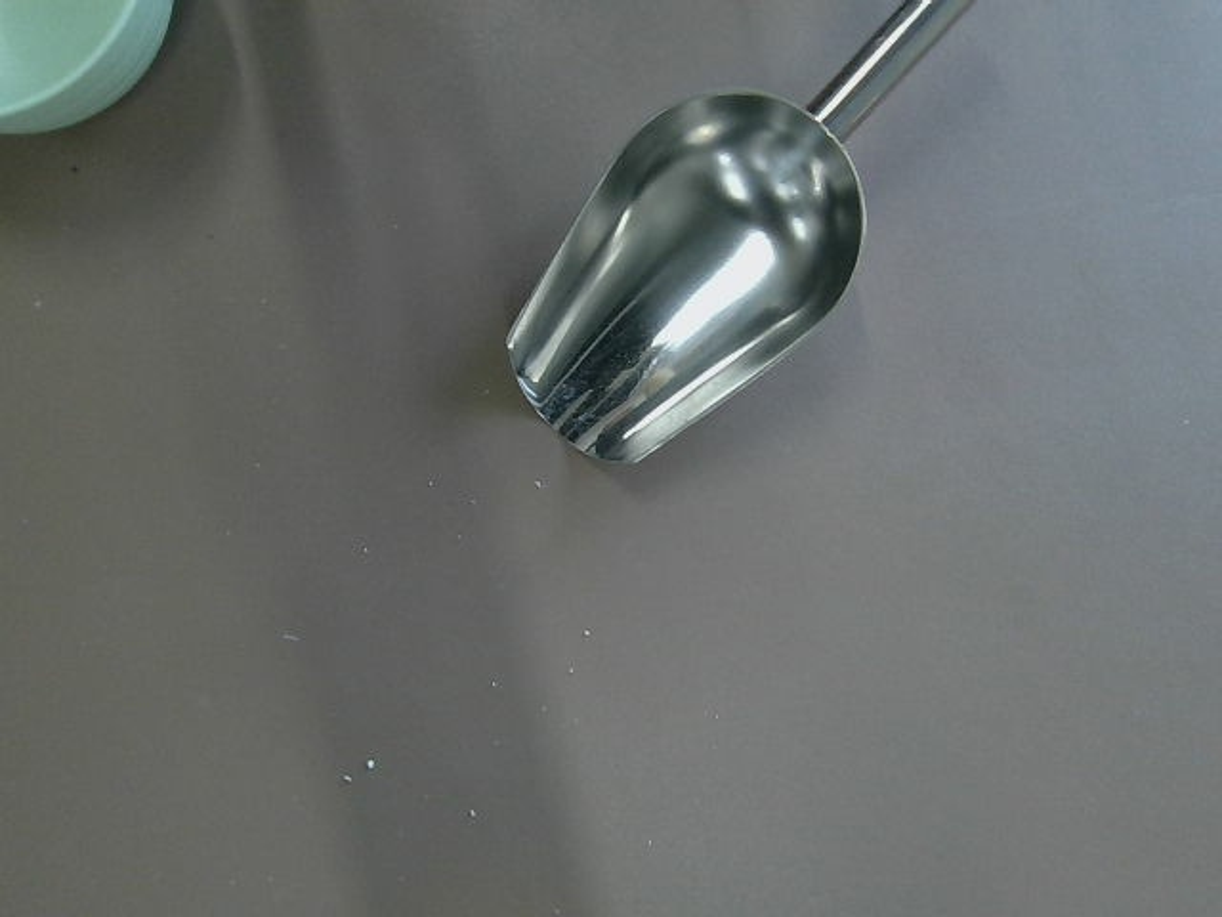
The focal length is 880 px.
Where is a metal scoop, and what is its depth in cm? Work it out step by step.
Location: (699, 266)
Endpoints: (636, 136), (851, 275)
Apparent span = √((851 − 636)² + (275 − 136)²) = 256 px
Physical span ≈ 9.3 cm
Distance from the camera = focal length × physical span / apparent span = 880 × 9.3 / 256 = 32.0 cm
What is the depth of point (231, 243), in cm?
36.5
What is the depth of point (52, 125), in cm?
33.5
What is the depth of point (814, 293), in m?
0.327
